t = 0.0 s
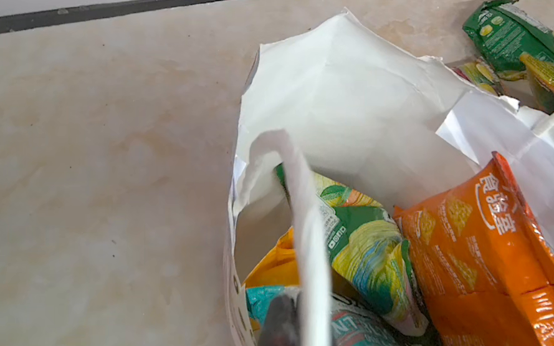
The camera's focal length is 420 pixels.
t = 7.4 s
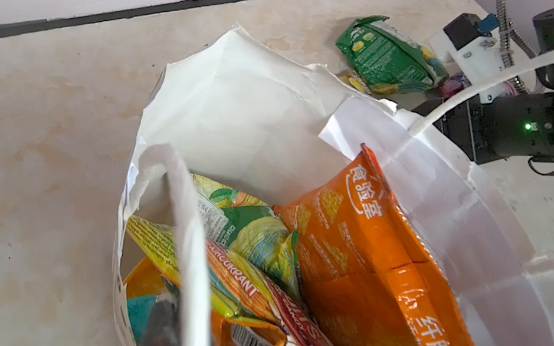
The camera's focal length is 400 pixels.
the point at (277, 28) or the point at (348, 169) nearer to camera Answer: the point at (348, 169)
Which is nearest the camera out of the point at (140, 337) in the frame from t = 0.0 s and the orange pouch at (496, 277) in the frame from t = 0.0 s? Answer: the orange pouch at (496, 277) in the frame from t = 0.0 s
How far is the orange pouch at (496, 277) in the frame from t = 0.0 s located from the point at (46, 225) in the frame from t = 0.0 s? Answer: 38.7 centimetres
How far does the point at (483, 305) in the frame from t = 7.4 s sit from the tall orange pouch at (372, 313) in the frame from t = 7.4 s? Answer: 5.0 centimetres
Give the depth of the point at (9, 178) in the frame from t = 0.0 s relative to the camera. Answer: 43.7 centimetres
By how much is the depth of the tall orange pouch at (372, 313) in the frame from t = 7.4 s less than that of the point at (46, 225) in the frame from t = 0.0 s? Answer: 17.1 centimetres
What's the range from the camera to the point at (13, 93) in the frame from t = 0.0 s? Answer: 47.4 centimetres
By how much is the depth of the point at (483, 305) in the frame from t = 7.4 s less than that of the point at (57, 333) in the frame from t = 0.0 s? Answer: 15.2 centimetres
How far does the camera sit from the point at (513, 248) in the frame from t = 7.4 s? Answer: 22.5 centimetres
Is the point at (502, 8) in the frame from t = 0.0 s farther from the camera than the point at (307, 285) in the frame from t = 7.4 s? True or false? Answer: true
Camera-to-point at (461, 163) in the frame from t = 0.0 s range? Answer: 25.3 centimetres
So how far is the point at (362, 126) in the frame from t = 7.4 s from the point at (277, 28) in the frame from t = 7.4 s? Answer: 42.8 centimetres
